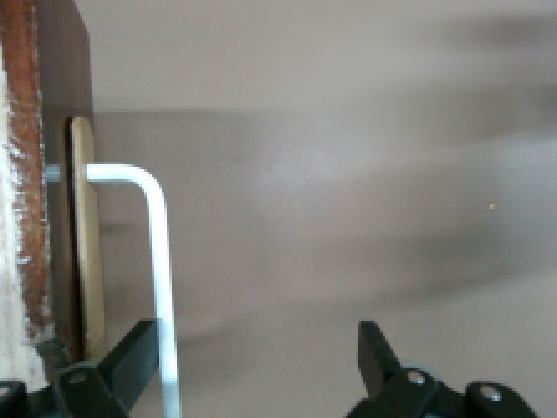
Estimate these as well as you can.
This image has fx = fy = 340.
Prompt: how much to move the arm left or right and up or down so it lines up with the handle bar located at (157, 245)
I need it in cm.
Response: Left 4.1 cm / up 5.1 cm.

